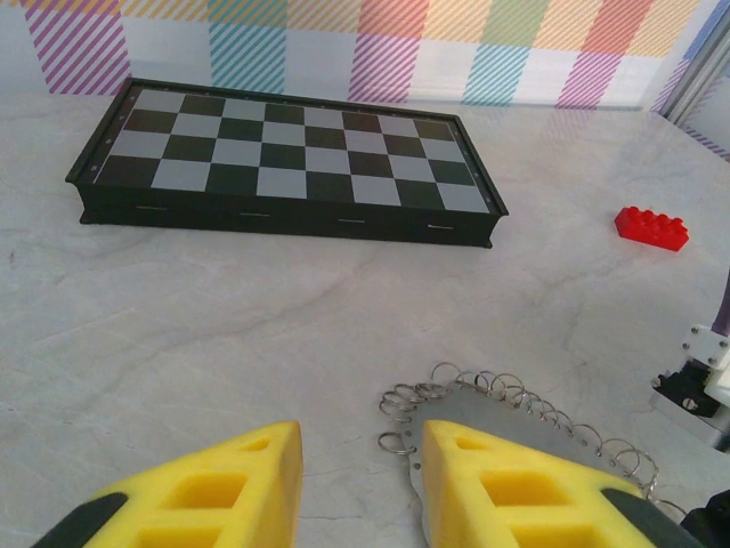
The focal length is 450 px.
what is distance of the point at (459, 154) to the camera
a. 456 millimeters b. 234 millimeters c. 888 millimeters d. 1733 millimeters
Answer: a
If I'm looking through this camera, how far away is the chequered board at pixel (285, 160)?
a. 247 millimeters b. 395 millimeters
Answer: b
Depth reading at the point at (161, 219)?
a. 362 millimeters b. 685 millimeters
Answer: a
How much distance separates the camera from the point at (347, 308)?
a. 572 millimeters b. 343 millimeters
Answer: b
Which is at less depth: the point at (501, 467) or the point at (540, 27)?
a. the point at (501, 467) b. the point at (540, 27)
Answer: a
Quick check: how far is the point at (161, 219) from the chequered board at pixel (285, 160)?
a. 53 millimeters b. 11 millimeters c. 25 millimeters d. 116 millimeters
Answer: d
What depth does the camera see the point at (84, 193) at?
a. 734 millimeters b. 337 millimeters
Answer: b
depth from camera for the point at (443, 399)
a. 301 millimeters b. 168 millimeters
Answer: a
